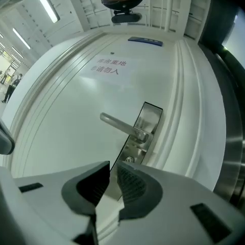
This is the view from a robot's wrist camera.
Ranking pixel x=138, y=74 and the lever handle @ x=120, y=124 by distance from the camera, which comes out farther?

pixel x=138, y=74

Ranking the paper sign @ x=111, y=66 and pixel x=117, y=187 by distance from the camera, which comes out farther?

the paper sign @ x=111, y=66

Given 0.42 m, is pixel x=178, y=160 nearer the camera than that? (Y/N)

Y

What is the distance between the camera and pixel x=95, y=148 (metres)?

0.236 m

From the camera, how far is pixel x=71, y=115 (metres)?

0.277 m

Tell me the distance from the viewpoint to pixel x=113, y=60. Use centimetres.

35.6 cm

